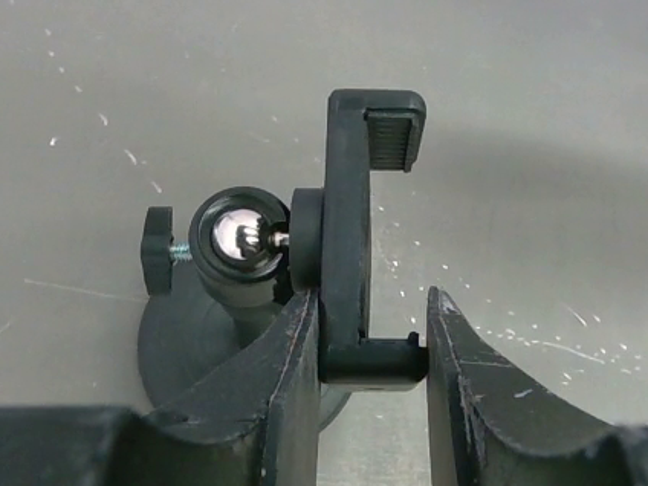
Point (320, 373) closer than point (366, 22)? (yes/no)
Answer:
Yes.
Order point (607, 205) and point (324, 312) by distance to the camera: which is closest?
Answer:
Point (324, 312).
How much more depth does point (285, 243) have than point (437, 410)?
Answer:
4.6cm.
